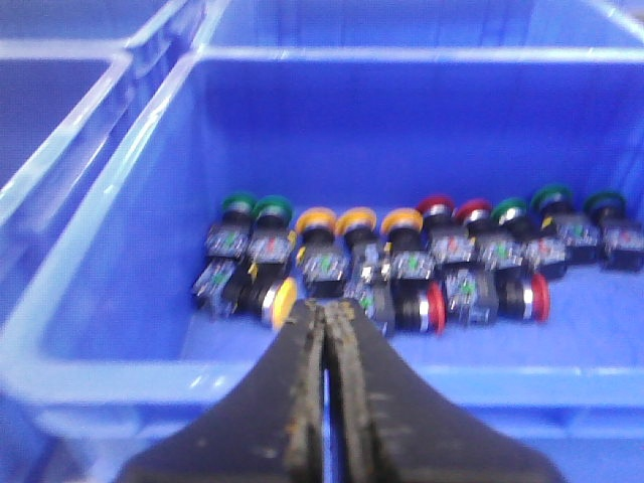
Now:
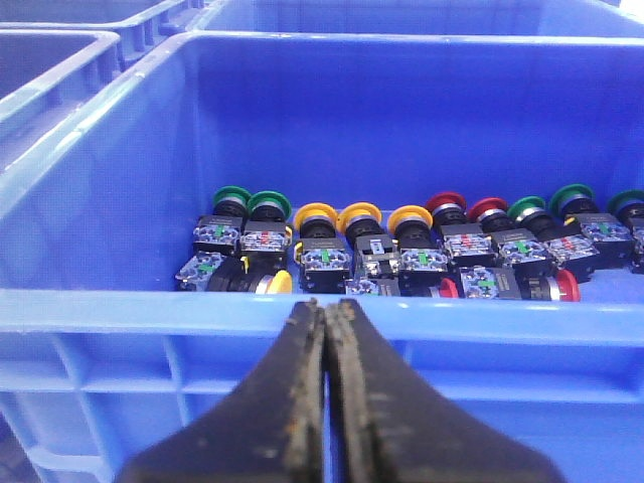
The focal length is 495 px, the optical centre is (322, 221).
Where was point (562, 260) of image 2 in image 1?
[537, 263]
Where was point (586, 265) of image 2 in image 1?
[558, 266]
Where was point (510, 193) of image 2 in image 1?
[495, 192]
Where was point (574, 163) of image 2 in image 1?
[555, 166]
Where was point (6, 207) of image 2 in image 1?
[68, 278]
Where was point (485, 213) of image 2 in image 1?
[471, 217]
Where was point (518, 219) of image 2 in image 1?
[500, 223]
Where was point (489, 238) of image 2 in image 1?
[473, 240]
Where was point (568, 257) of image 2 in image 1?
[542, 260]
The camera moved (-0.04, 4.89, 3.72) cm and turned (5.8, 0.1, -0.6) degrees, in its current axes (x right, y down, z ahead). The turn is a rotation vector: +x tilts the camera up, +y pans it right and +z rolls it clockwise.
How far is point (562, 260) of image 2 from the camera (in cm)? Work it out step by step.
Same point in image 1: (537, 263)
Lens distortion: small
With the camera's turn undone = (537, 263) rotated by (-5.8, -0.1, 0.6) degrees = (538, 316)
Parallax in y = 316 - 260 = 56 px
Pixels from centre = 316 - 221 = 95 px
Depth = (focal length * move down - pixels from centre * move ahead) / parallax = (495 * 4.89 - 95 * 3.72) / 56 = (2420.55 - 353.4) / 56 = 2067.15 / 56 = 36.9 cm
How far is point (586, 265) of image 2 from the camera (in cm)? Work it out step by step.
Same point in image 1: (558, 266)
Lens distortion: small
With the camera's turn undone = (558, 266) rotated by (-5.8, -0.1, 0.6) degrees = (560, 320)
Parallax in y = 320 - 265 = 55 px
Pixels from centre = 320 - 221 = 99 px
Depth = (focal length * move down - pixels from centre * move ahead) / parallax = (495 * 4.89 - 99 * 3.72) / 55 = (2420.55 - 368.28) / 55 = 2052.27 / 55 = 37.3 cm
